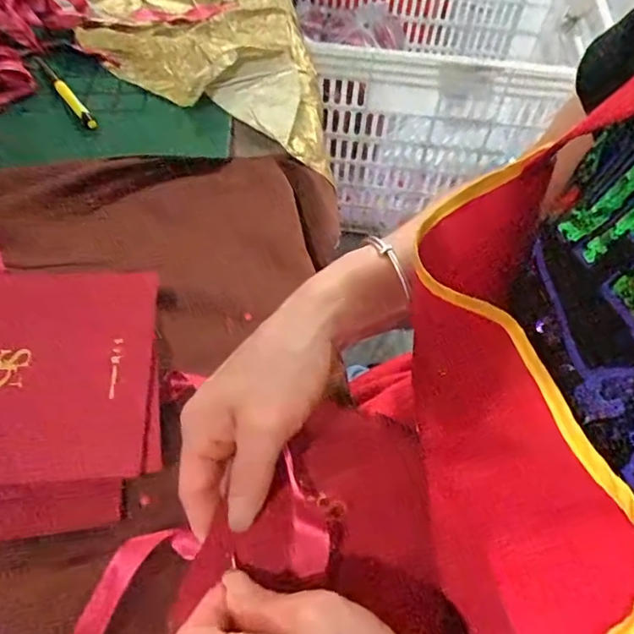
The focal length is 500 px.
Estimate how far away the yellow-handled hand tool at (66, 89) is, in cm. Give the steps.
Opposite edges: (35, 56), (96, 130)
Real size across the line of sight ≈ 9.1 cm
Size in pixels = sqrt((96 - 35)^2 + (130 - 56)^2) = 96 px
Depth = focal length * real size / size in pixels = 500 * 9.1 / 96 = 47.4 cm
